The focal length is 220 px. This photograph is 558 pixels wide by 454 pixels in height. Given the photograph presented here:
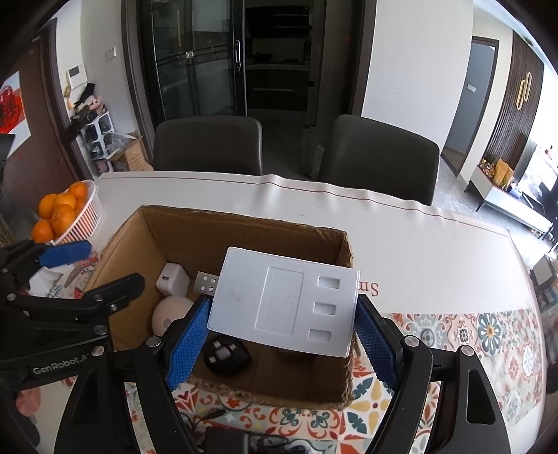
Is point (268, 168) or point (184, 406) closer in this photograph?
point (184, 406)

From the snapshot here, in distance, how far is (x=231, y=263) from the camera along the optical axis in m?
0.12

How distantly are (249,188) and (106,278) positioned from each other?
1.193 ft

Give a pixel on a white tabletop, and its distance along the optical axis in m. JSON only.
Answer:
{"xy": [419, 244], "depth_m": 0.381}

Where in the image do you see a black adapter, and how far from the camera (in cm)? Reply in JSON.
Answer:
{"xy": [227, 355], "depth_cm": 21.5}

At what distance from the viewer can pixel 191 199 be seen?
0.45m

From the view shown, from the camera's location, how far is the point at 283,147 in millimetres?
2060

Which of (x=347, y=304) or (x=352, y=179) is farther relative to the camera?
(x=352, y=179)

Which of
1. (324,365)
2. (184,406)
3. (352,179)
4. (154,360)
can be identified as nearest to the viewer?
(154,360)

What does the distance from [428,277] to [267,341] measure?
36.6cm

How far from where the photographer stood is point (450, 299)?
29.9 cm

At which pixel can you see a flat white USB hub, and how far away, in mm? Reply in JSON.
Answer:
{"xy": [284, 302], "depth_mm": 107}

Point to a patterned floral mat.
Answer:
(488, 335)

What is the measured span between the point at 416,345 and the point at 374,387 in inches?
9.10

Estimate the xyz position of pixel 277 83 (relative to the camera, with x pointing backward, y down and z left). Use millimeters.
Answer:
(-2485, -2252, 65)

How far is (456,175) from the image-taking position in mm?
2078

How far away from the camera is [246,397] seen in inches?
4.04

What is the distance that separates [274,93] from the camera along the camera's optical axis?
2612 mm

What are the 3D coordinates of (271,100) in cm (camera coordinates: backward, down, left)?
(-269.8, -207.3, 14.9)

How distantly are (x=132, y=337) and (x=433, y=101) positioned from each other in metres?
1.55

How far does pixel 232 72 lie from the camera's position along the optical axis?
1.01 meters
